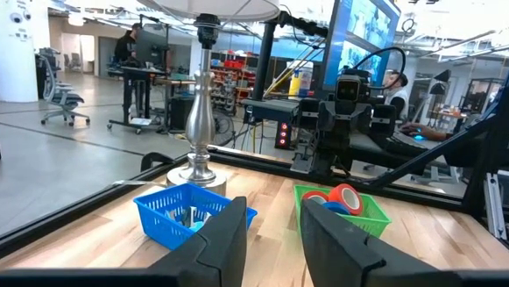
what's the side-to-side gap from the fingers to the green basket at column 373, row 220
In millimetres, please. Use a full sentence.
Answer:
To be in line with the green basket at column 373, row 220, the fingertips should slide 184 millimetres right.
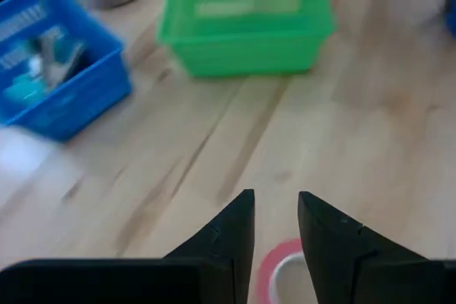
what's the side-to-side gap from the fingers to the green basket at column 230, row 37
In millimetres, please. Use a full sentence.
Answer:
To be in line with the green basket at column 230, row 37, the fingertips should slide 28 millimetres left.
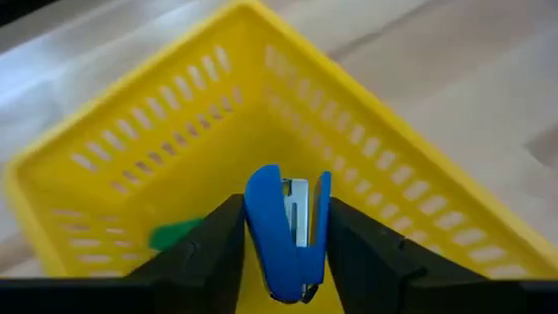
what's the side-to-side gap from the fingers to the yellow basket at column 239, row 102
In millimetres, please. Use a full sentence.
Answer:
To be in line with the yellow basket at column 239, row 102, the fingertips should slide 18 millimetres left.
